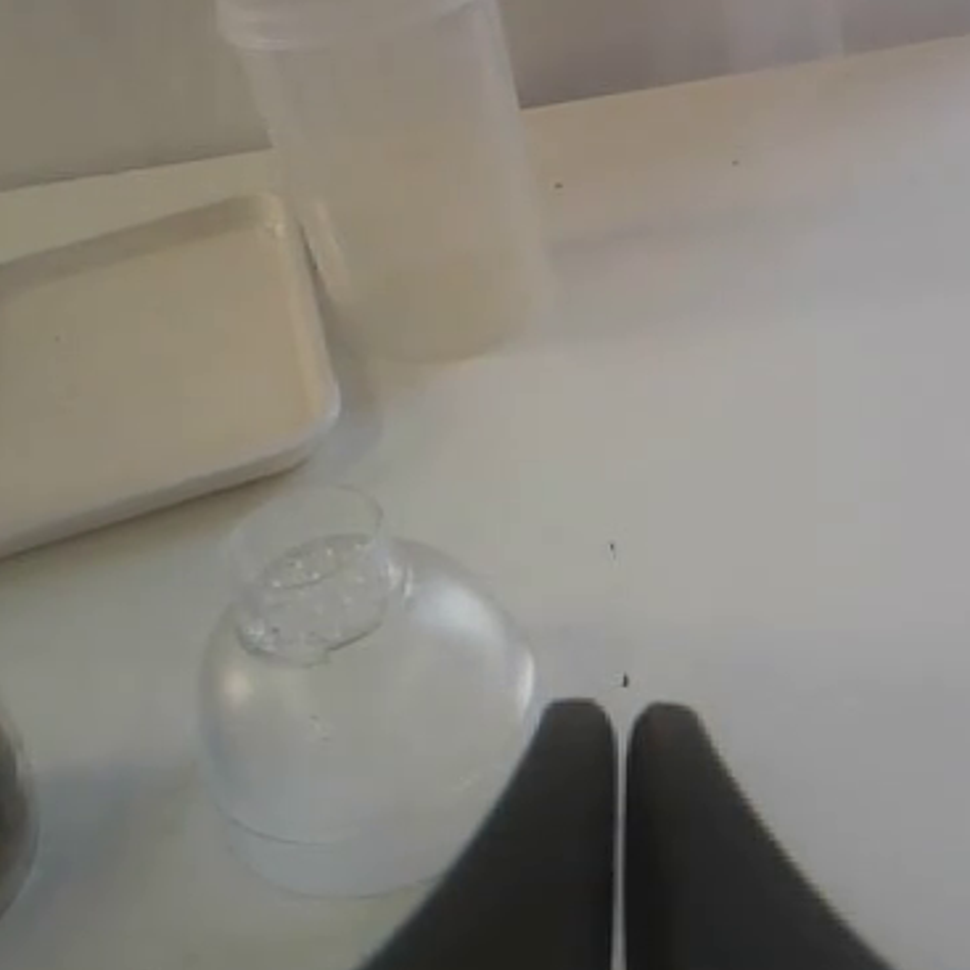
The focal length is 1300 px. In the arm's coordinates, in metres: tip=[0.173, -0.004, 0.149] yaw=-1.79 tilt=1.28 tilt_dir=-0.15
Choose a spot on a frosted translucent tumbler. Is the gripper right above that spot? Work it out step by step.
Frosted translucent tumbler: pixel (392, 138)
Going straight down, the gripper lands: below the image
Offset right in the image ≈ -0.089 m
Offset up in the image ≈ 0.359 m
Image right, in the arm's axes = (cos(yaw), sin(yaw)) = (cos(-1.79), sin(-1.79)) = (-0.217, -0.976)
Image up, in the arm's axes = (-sin(yaw), cos(yaw)) = (0.976, -0.217)
Move = offset right × image right + offset up × image up = -0.089 × (-0.217, -0.976) + 0.359 × (0.976, -0.217) = (0.370, 0.009) m
New position = tip + move = (0.173, -0.004) + (0.370, 0.009) = (0.543, 0.005) m
Length of the move = √(0.370² + 0.009²) = 0.370 m
Lined up (within 0.02 m)? 0.370 ≥ 0.02, so no
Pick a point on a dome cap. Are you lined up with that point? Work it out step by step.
Dome cap: pixel (355, 693)
Going straight down, the gripper lands: below the image
Offset right in the image ≈ -0.081 m
Offset up in the image ≈ 0.135 m
Image right, in the arm's axes = (cos(yaw), sin(yaw)) = (cos(-1.79), sin(-1.79)) = (-0.217, -0.976)
Image up, in the arm's axes = (-sin(yaw), cos(yaw)) = (0.976, -0.217)
Move = offset right × image right + offset up × image up = -0.081 × (-0.217, -0.976) + 0.135 × (0.976, -0.217) = (0.149, 0.050) m
New position = tip + move = (0.173, -0.004) + (0.149, 0.050) = (0.322, 0.046) m
Length of the move = √(0.149² + 0.050²) = 0.157 m
Lined up (within 0.02 m)? 0.157 ≥ 0.02, so no
